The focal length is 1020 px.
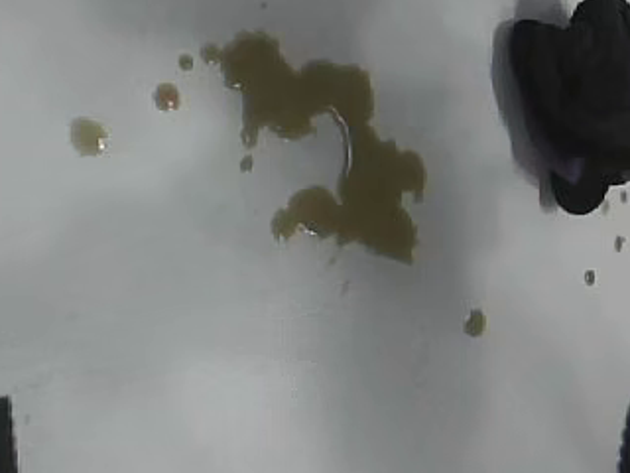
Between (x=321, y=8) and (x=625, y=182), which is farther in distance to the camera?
(x=625, y=182)

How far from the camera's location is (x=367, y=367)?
1.333 ft

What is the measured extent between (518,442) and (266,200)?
6.71 inches

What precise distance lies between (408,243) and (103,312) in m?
0.13

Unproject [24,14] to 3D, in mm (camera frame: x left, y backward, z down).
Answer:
(93, -327, -71)

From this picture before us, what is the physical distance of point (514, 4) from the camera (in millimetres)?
442

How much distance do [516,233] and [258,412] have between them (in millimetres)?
148

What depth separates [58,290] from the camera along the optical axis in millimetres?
333

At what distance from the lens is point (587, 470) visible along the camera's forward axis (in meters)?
0.48

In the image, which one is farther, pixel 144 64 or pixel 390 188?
pixel 390 188

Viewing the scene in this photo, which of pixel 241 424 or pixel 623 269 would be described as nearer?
pixel 241 424

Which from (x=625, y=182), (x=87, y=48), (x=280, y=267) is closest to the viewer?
(x=87, y=48)

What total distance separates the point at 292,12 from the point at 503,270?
5.93 inches

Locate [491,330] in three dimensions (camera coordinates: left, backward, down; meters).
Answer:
(-0.077, -0.443, 0.041)

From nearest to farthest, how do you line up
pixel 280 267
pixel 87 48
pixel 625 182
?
pixel 87 48, pixel 280 267, pixel 625 182

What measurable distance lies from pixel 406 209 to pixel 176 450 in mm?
134

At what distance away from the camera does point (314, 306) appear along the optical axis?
391 mm

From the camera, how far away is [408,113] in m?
0.41

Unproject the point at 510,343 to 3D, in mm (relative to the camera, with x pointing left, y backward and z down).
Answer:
(-87, -450, 48)

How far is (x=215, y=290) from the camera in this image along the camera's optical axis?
367 millimetres

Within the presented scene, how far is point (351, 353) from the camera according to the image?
402 millimetres

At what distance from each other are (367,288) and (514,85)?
0.381 ft

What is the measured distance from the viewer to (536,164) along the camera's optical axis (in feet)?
1.49
